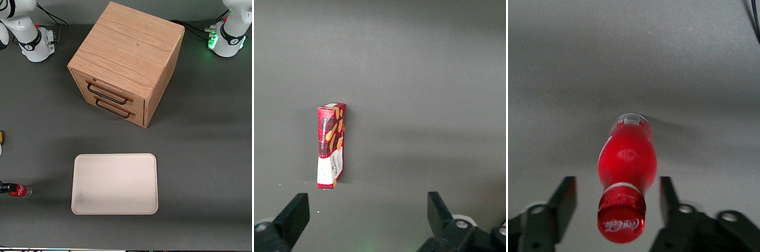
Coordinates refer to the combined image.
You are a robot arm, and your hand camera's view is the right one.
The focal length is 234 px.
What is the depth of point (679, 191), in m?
0.317
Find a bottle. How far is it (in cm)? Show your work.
Location: (626, 165)
Edges: (599, 178), (654, 178)
Apparent size = 654 - 599 = 55 px
Physical size ~ 4.1 cm
Depth = focal length * physical size / apparent size = 234 * 4.1 / 55 = 17.4 cm
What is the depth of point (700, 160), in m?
0.309
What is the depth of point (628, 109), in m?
0.300
